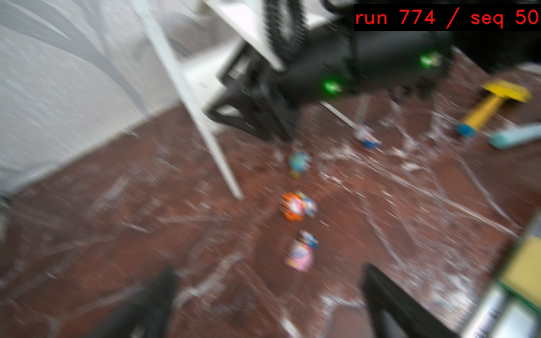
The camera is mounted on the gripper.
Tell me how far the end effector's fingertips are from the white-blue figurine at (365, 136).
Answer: roughly 35.0 centimetres
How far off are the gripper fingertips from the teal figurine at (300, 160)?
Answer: roughly 28.7 centimetres
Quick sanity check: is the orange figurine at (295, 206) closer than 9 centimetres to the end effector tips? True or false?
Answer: false
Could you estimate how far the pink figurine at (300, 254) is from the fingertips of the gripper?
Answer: roughly 18.5 centimetres
